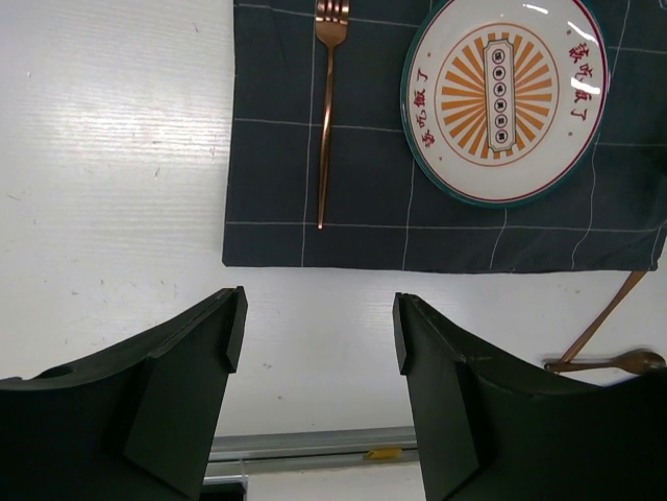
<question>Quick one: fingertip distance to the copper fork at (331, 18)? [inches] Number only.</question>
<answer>11.2</answer>
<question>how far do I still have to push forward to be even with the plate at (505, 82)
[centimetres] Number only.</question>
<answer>28.1</answer>
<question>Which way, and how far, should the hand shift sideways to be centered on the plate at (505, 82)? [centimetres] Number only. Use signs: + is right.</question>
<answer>16.3</answer>
